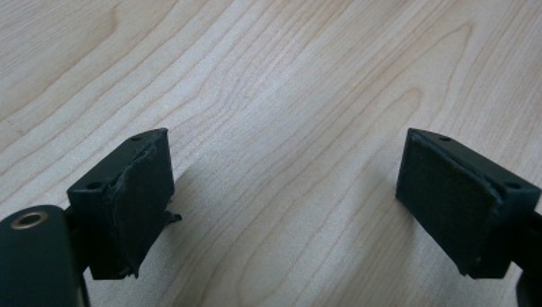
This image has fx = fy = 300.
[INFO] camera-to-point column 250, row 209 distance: 97 millimeters
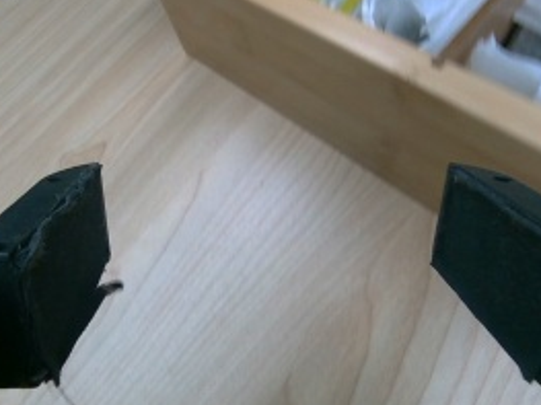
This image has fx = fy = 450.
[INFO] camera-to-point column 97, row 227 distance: 83 millimeters
